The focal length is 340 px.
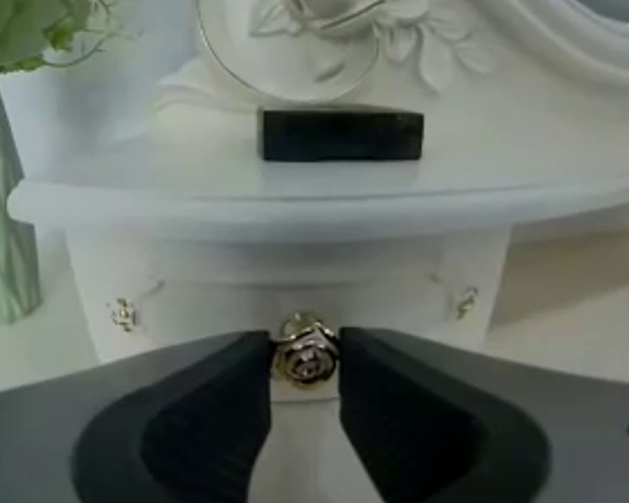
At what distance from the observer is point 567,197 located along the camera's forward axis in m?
0.102

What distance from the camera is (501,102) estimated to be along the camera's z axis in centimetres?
21.3

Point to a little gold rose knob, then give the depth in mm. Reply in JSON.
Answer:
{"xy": [300, 355], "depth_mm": 113}

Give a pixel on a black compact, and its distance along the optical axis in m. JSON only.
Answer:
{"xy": [341, 131], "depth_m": 0.118}

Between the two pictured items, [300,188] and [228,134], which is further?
[228,134]

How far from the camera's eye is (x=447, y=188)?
0.325 ft

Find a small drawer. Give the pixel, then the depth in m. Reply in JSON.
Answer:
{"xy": [296, 265], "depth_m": 0.111}

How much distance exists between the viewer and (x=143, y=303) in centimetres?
11.3

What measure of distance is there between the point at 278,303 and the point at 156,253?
4.3 centimetres

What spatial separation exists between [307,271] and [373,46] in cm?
15.5

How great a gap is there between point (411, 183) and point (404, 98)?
0.428 feet

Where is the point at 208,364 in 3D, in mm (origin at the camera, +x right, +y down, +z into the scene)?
(-27, 30, 88)

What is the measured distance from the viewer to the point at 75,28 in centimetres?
11.7

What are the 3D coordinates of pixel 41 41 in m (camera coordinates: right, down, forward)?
(-0.129, -0.090, 0.110)

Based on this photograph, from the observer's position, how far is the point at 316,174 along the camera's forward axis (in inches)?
4.22

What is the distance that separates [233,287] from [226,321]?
14mm

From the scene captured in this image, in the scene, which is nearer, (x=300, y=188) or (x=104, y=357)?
(x=300, y=188)

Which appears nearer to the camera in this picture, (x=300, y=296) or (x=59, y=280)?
(x=300, y=296)

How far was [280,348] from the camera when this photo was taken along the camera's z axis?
0.369 ft

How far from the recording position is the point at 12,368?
0.133 meters
